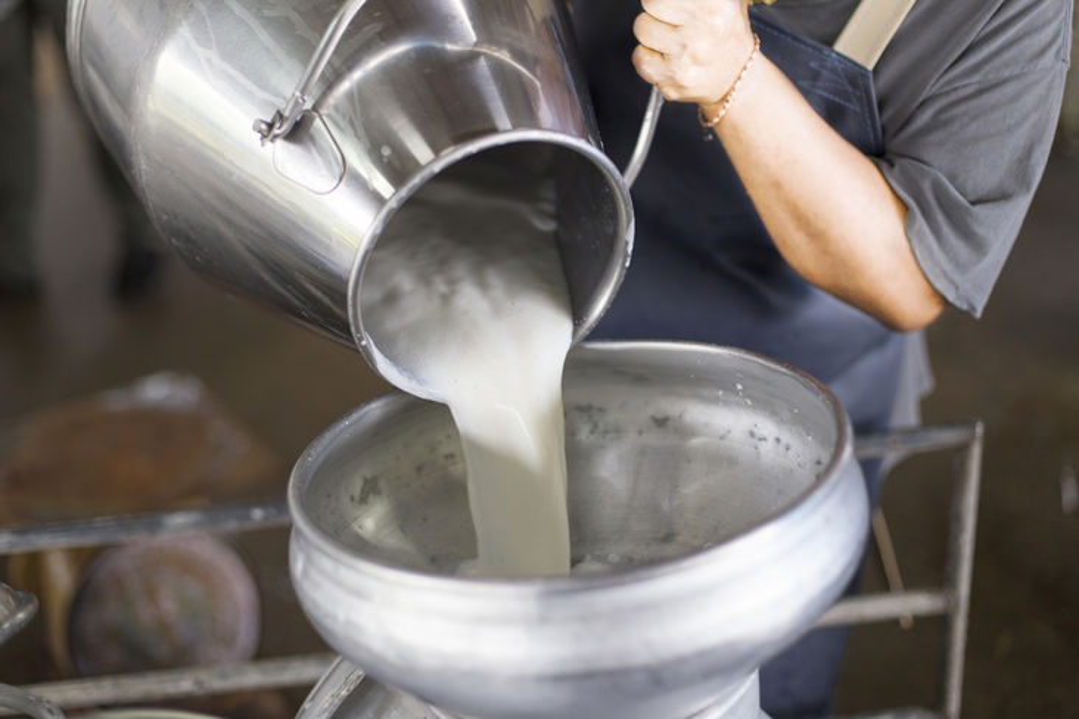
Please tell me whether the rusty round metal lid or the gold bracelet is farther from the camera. the rusty round metal lid
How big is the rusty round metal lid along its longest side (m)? 0.22 meters
